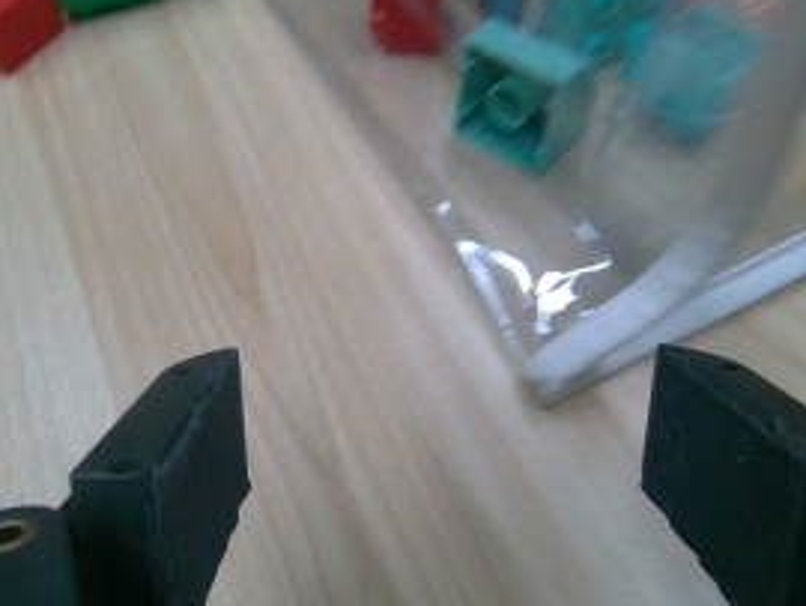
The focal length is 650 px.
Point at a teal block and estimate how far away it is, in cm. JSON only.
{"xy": [523, 97], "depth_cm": 17.7}
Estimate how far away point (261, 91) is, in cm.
21.0
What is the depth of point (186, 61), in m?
0.218
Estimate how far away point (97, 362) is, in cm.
15.4
